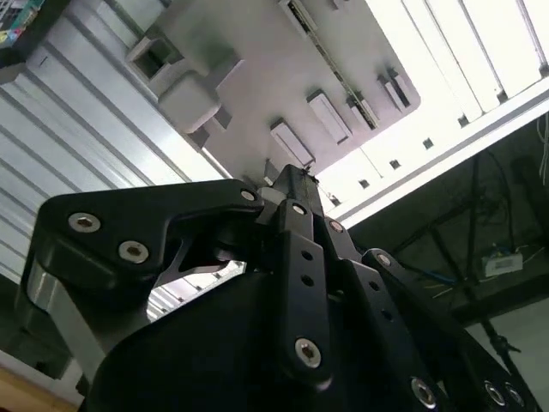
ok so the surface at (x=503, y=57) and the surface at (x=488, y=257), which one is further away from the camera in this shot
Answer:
surface at (x=488, y=257)
